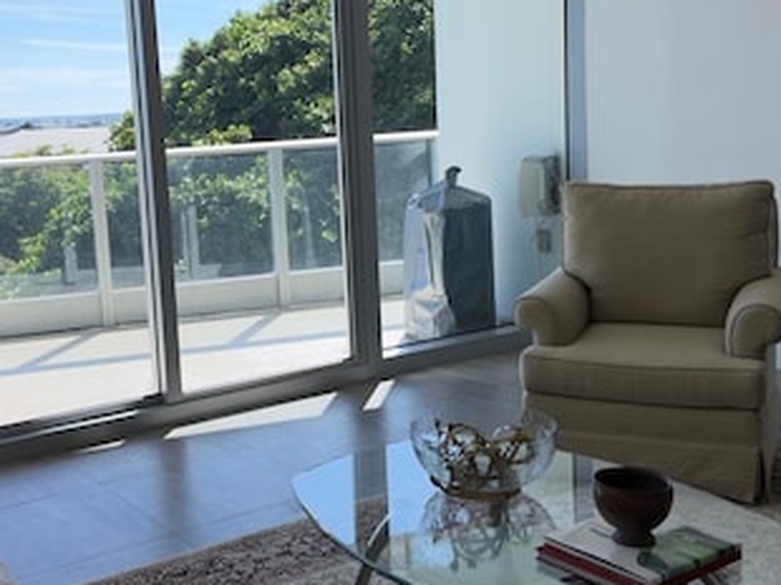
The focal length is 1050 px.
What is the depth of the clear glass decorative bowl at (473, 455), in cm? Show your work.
Edge pixels: (412, 451), (555, 445)
Physical size ≈ 28.0 cm
Size in the image = √((555 − 412)² + (451 − 445)²) = 143 px
Distance from the camera = focal length × physical size ÷ size in the image = 1050 × 28.0 ÷ 143 = 205.6 cm
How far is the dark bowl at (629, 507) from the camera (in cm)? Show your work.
Edge pixels: (633, 466), (633, 547)
Physical size ≈ 13.7 cm
Size in the image = 547 − 466 = 81 px
Distance from the camera = focal length × physical size ÷ size in the image = 1050 × 13.7 ÷ 81 = 177.6 cm
